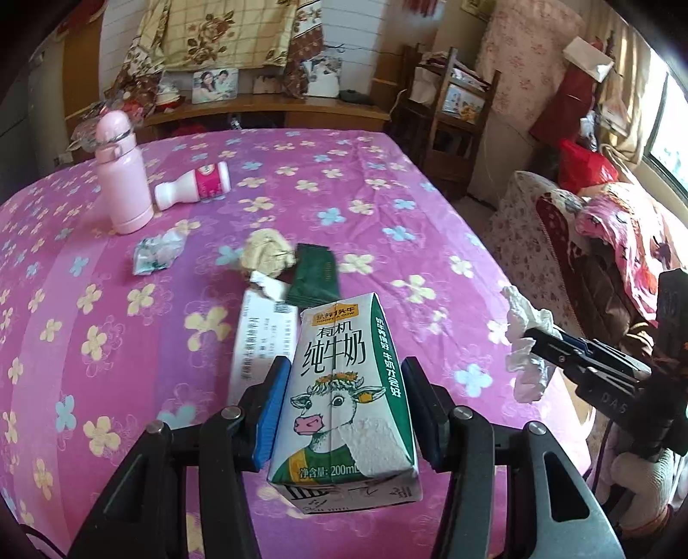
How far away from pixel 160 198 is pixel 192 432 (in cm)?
34.6

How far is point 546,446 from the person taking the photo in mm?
50

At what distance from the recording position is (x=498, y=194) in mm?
1403

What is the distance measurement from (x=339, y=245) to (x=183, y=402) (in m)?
0.23

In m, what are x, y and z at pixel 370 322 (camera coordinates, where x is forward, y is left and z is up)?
(0.121, -0.013, -0.013)

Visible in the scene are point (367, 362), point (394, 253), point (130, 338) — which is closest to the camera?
point (367, 362)

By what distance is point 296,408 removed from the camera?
0.287 feet

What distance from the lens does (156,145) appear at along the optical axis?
1.550 feet

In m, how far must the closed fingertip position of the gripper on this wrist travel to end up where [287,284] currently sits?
0.12

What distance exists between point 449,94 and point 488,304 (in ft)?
4.36

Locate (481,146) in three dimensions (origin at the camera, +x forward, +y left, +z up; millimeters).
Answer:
(1277, -855, 919)

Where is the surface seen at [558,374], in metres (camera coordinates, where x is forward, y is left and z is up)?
(0.243, -0.277, -0.102)

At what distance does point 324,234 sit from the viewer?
12.55 inches

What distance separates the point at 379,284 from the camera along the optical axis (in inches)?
11.09

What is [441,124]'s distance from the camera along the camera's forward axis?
114.6 cm

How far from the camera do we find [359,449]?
67 millimetres

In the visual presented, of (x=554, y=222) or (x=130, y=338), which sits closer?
(x=130, y=338)

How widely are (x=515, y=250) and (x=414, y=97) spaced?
1082 millimetres

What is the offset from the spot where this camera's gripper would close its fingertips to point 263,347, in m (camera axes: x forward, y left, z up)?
(0.061, 0.060, -0.005)

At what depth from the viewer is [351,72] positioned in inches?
46.40

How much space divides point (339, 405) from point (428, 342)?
0.18 meters

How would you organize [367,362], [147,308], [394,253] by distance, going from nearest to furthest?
1. [367,362]
2. [147,308]
3. [394,253]

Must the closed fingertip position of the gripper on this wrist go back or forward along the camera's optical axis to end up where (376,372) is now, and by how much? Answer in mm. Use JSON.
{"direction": "back", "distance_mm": 35}

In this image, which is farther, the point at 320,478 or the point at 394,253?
the point at 394,253

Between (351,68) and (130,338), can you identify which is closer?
(130,338)

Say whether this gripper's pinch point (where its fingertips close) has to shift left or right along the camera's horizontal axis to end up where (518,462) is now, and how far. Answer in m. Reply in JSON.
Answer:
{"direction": "right", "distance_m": 0.053}

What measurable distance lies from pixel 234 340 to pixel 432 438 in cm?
18.7
